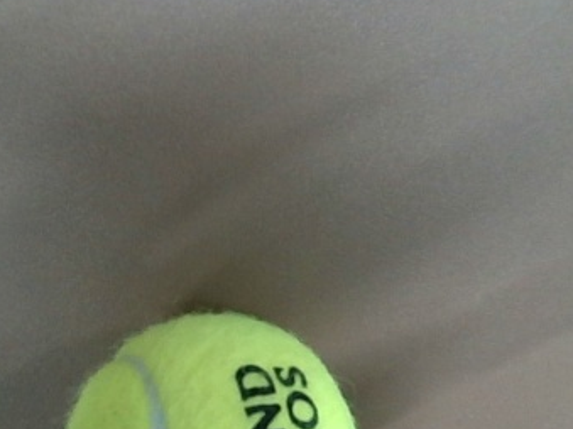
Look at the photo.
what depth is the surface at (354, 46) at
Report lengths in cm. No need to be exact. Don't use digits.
sixteen centimetres
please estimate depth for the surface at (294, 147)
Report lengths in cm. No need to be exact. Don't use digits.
seventeen centimetres
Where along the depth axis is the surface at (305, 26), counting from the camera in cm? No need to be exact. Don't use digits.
sixteen centimetres
